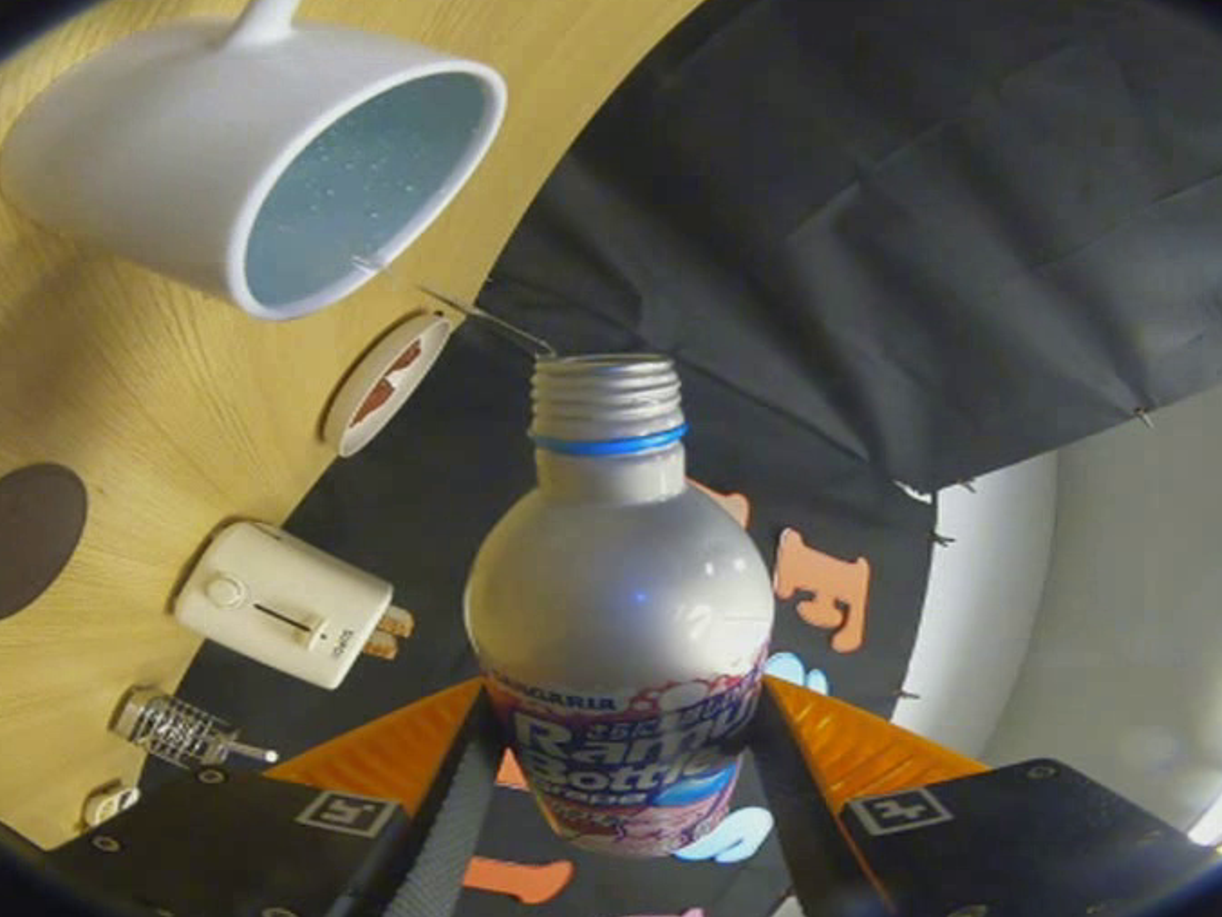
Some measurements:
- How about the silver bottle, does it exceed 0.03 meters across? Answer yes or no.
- Yes.
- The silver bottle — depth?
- About 0.103 meters.
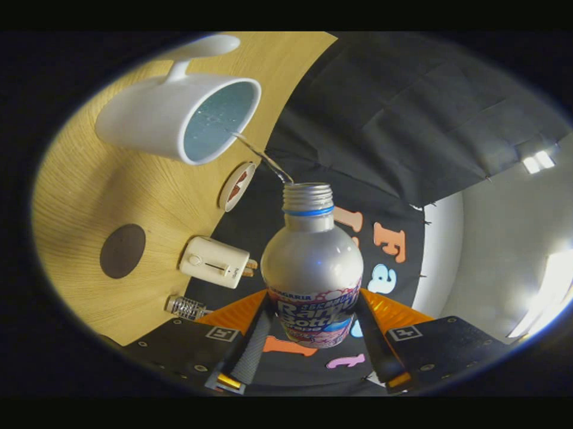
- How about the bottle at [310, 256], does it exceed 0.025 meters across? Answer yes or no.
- Yes.
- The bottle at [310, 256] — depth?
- About 0.103 meters.
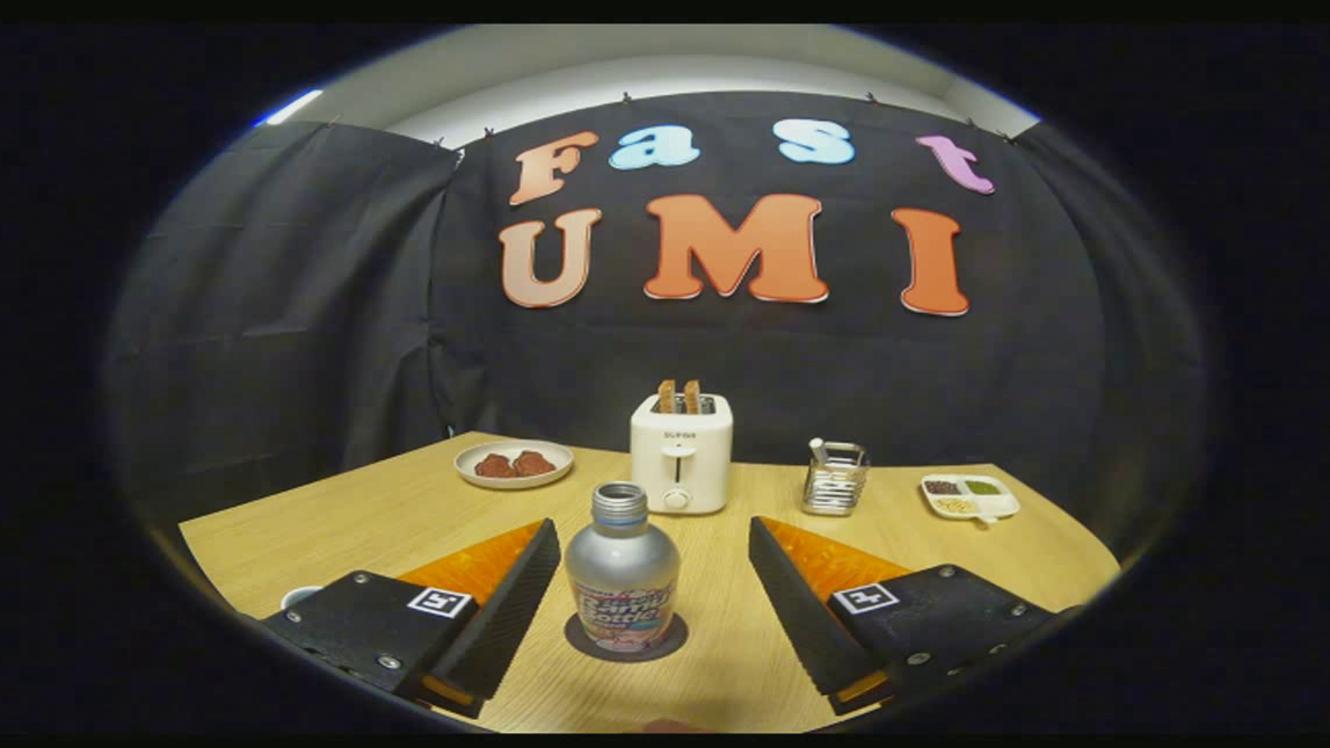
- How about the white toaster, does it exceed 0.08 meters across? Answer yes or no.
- Yes.
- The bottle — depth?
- About 0.202 meters.
